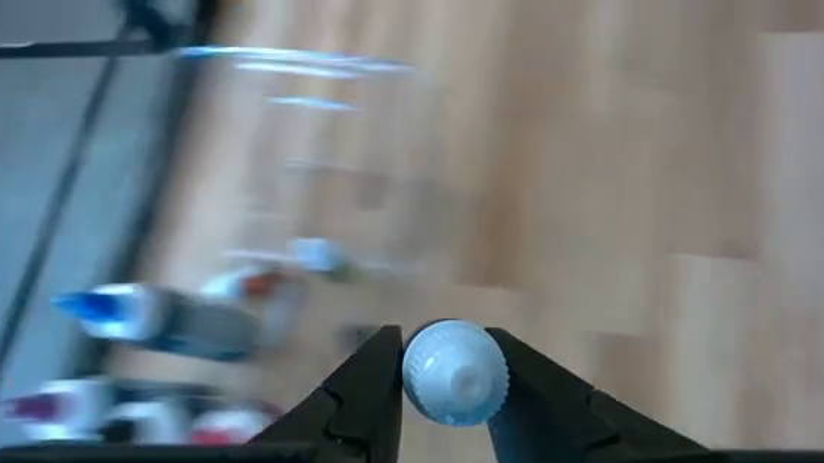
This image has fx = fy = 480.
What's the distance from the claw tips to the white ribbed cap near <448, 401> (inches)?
The white ribbed cap near <448, 401> is 1.3 inches away.
